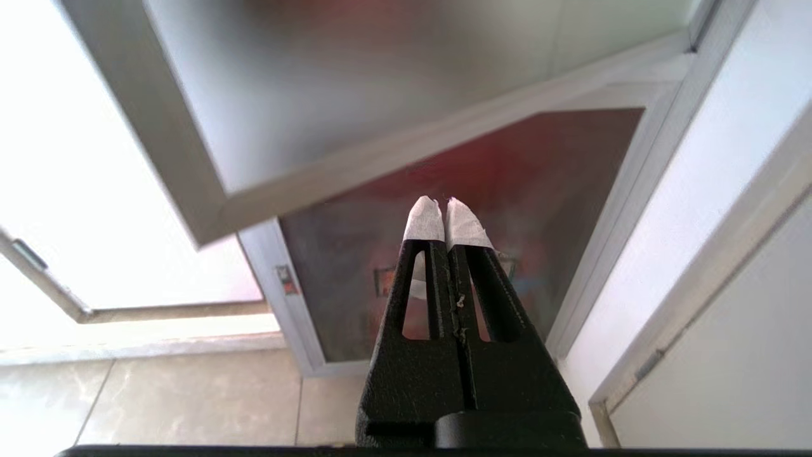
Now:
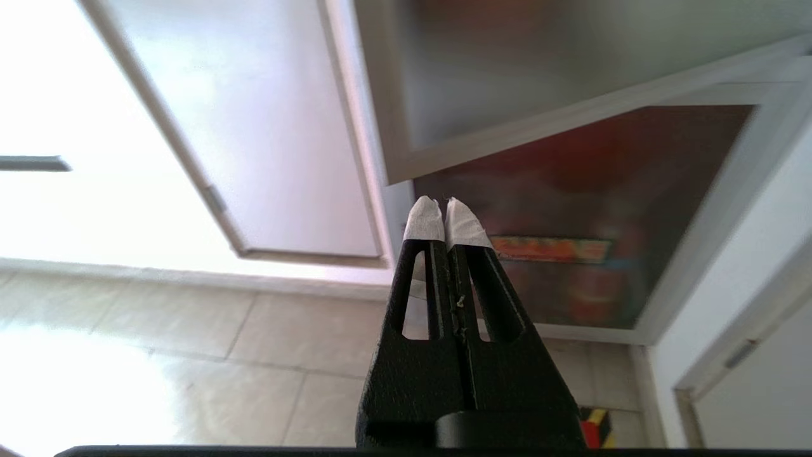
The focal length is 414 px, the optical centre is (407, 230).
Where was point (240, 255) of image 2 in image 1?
[81, 319]
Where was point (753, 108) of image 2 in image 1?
[643, 110]
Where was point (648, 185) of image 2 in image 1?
[545, 198]
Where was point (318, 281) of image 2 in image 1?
[192, 337]
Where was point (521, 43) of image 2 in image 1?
[374, 25]
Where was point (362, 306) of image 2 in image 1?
[251, 358]
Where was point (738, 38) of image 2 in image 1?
[628, 32]
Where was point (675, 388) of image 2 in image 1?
[591, 402]
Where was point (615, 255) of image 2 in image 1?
[519, 275]
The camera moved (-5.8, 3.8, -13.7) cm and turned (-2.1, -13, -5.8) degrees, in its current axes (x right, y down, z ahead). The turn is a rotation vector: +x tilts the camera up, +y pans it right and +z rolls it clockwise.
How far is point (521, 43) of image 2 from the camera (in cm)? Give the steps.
Same point in image 1: (374, 25)
Lens distortion: small
Corrected for the turn = (374, 25) rotated by (2.1, 13, 5.8) degrees = (491, 5)
Shift in y = 5 - 43 = -38 px
Pixels from centre = 5 - 230 = -225 px
Depth = (focal length · move down - pixels from centre · move ahead) / shift = (414 · 3.8 - (-225) · (-13.7)) / (-38) = (1573.2 - 3082.5) / (-38) = -1509.3 / (-38) = 39.7 cm
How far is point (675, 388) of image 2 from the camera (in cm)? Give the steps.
Same point in image 1: (591, 402)
Lens distortion: small
Corrected for the turn = (591, 402) rotated by (2.1, 13, 5.8) degrees = (693, 431)
Shift in y = 431 - 388 = 43 px
Pixels from centre = 431 - 230 = 201 px
Depth = (focal length · move down - pixels from centre · move ahead) / shift = (414 · 3.8 - 201 · (-13.7)) / 43 = (1573.2 - (-2753.7)) / 43 = 4326.9 / 43 = 100.6 cm
